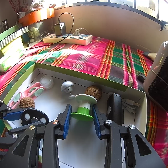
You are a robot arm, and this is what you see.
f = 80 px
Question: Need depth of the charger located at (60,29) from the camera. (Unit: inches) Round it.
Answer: Around 11in.

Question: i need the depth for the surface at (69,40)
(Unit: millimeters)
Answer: Around 298mm.

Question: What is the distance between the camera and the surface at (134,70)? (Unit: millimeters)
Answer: Around 197mm.

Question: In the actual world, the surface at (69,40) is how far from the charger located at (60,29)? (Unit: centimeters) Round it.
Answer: Around 8cm.

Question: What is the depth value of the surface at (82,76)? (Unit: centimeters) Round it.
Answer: Around 14cm.

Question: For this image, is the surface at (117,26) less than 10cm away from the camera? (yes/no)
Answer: No.

